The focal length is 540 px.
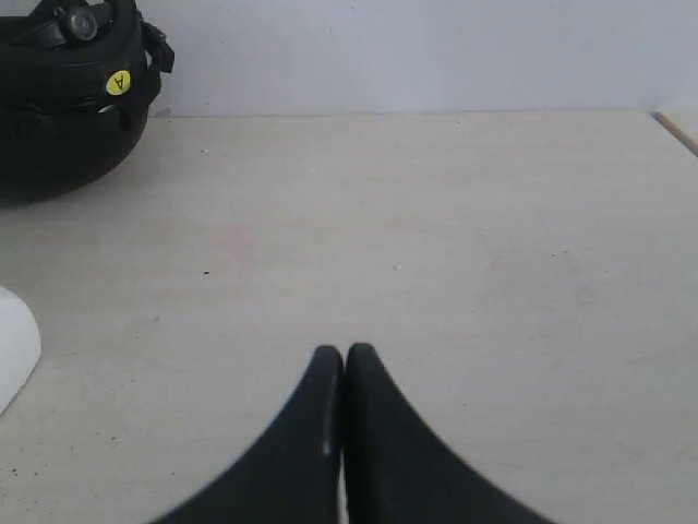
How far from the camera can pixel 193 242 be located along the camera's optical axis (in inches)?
17.40

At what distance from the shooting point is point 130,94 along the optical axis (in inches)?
18.01

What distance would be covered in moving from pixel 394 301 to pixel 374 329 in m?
0.030

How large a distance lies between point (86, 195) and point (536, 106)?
50.9cm

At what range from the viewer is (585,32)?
0.598m

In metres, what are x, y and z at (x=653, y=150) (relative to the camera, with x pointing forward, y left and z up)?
(0.562, -0.318, 0.093)

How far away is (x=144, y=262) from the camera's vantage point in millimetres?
422

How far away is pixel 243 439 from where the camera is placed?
290 millimetres

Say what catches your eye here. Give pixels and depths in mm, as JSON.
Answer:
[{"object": "black helmet", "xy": [65, 104], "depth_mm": 422}]

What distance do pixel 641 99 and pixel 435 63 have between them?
25.1 centimetres

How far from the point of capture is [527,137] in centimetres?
59.4

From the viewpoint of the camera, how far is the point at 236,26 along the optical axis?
604 mm

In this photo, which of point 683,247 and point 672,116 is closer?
point 683,247

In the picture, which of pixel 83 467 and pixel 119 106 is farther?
pixel 119 106

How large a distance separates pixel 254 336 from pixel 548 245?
0.240 m

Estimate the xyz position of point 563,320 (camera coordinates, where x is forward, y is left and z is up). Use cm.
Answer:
(35.8, -14.3, -5.3)

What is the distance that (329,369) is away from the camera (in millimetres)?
102
